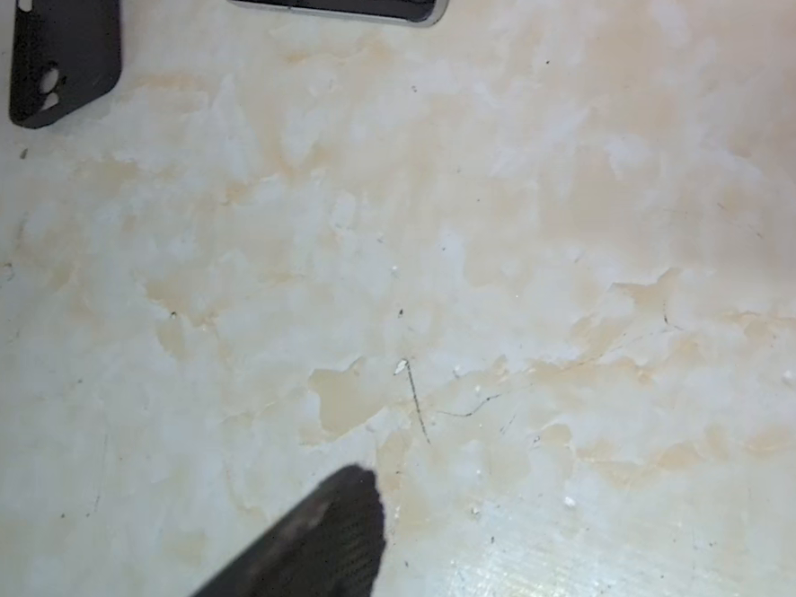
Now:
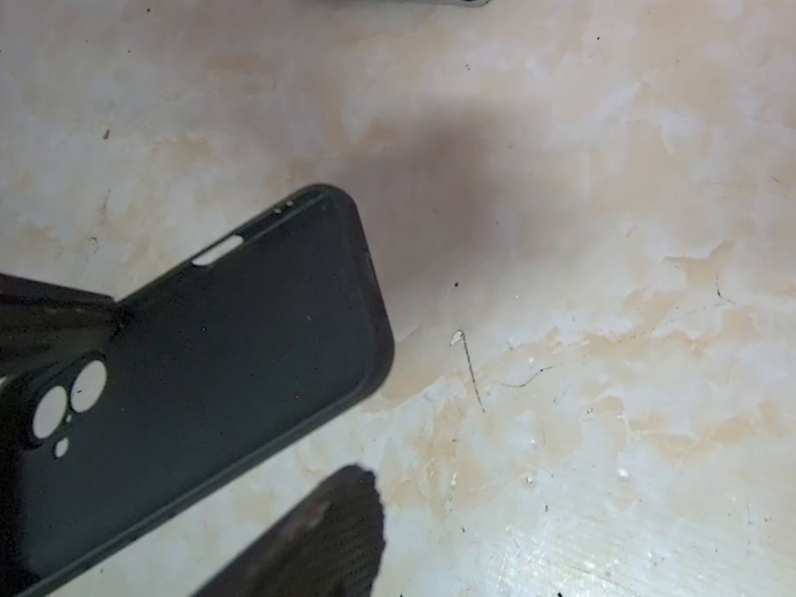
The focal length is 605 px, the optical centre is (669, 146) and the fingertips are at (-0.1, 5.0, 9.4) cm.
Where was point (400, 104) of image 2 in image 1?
[343, 126]
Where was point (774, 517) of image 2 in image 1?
[719, 541]
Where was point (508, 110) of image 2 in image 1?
[456, 134]
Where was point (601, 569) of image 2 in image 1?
out of view
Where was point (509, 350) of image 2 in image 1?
[455, 378]
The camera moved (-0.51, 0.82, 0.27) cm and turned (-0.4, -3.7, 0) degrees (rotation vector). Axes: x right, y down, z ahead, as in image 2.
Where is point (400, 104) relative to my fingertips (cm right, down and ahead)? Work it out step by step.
Same point in image 1: (343, 126)
Lens distortion: small, but non-square pixels can throw off triangulation
Estimated depth ≈ 31.0 cm
Right of the camera ≈ -13.8 cm
Down from the camera ≈ -2.0 cm
From the fingertips = (right, down, depth) − fingertips = (-13.8, -2.0, 31.0) − (-0.1, 5.0, 9.4) = (-13.7, -7.0, 21.6) cm
Would the fingertips close on that exact spot? no
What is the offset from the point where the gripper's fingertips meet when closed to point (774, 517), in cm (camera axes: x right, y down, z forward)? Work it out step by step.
Same point in image 1: (719, 541)
Lens distortion: small, but non-square pixels can throw off triangulation
Estimated depth ≈ 20.6 cm
Right of the camera ≈ 3.6 cm
Down from the camera ≈ 11.9 cm
From the fingertips = (right, down, depth) − fingertips = (3.6, 11.9, 20.6) − (-0.1, 5.0, 9.4) = (3.7, 6.9, 11.2) cm
Would the fingertips close on that exact spot? no
